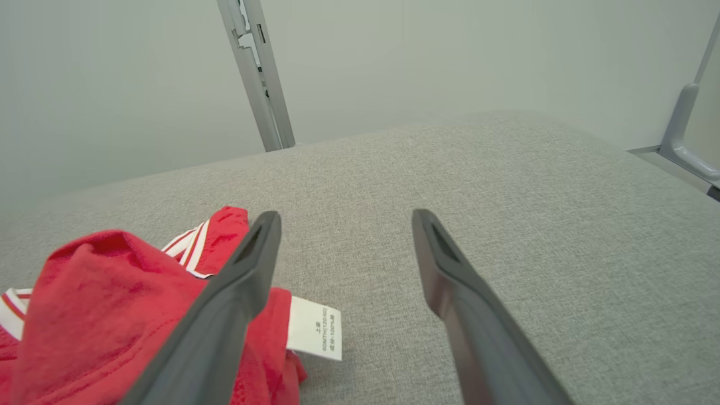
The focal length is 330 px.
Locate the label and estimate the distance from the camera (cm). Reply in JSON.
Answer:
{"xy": [314, 327], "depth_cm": 16.2}

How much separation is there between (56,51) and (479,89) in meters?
0.889

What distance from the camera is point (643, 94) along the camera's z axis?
2.641 ft

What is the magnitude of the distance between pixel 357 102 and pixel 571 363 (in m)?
0.642

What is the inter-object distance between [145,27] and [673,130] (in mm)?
1262

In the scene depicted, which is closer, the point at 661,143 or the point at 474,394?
the point at 474,394

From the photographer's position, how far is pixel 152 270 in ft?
0.472

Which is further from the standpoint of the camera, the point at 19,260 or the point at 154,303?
the point at 19,260

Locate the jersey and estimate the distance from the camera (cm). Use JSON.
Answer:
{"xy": [89, 301], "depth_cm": 12.7}

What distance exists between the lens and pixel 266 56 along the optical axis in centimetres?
64.9

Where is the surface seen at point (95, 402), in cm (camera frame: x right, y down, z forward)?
(-10.5, 8.0, 11.9)

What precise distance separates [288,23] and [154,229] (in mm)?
499

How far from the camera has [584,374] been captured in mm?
179

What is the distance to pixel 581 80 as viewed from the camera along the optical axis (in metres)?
0.766

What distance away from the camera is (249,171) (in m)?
0.398

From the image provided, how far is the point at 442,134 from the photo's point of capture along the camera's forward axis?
43.2 centimetres

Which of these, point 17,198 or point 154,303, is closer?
point 154,303

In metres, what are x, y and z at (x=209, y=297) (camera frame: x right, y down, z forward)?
(-0.034, 0.022, 0.071)

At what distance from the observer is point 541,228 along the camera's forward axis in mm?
266
